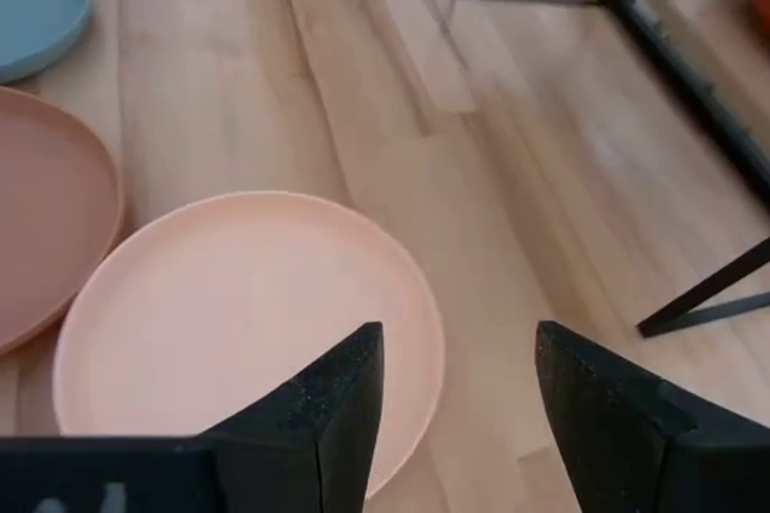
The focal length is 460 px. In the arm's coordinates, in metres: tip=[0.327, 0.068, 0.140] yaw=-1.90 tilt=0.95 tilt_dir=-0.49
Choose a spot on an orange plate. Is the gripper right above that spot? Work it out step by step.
Orange plate: pixel (240, 285)
Spot straight below the gripper: (377, 455)
Gap right in the image ≈ -0.086 m
Gap up in the image ≈ 0.088 m
Image right, in the arm's axes = (cos(yaw), sin(yaw)) = (cos(-1.90), sin(-1.90)) = (-0.323, -0.946)
Image up, in the arm's axes = (-sin(yaw), cos(yaw)) = (0.946, -0.323)
Move = gap right · image right + gap up · image up = -0.086 · (-0.323, -0.946) + 0.088 · (0.946, -0.323) = (0.111, 0.053) m
Goal = tip + move = (0.327, 0.068) + (0.111, 0.053) = (0.438, 0.121) m
Length of the move = √(0.111² + 0.053²) = 0.123 m
Lined up (within 0.02 m)? 0.123 ≥ 0.02, so no
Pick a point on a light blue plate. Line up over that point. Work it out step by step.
Light blue plate: pixel (23, 30)
Spot straight below the gripper: (377, 455)
Gap right in the image ≈ -0.267 m
Gap up in the image ≈ 0.266 m
Image right, in the arm's axes = (cos(yaw), sin(yaw)) = (cos(-1.90), sin(-1.90)) = (-0.323, -0.946)
Image up, in the arm's axes = (-sin(yaw), cos(yaw)) = (0.946, -0.323)
Move = gap right · image right + gap up · image up = -0.267 · (-0.323, -0.946) + 0.266 · (0.946, -0.323) = (0.338, 0.167) m
Goal = tip + move = (0.327, 0.068) + (0.338, 0.167) = (0.665, 0.235) m
Length of the move = √(0.338² + 0.167²) = 0.377 m
Lined up already (within 0.02 m)? 0.377 ≥ 0.02, so no
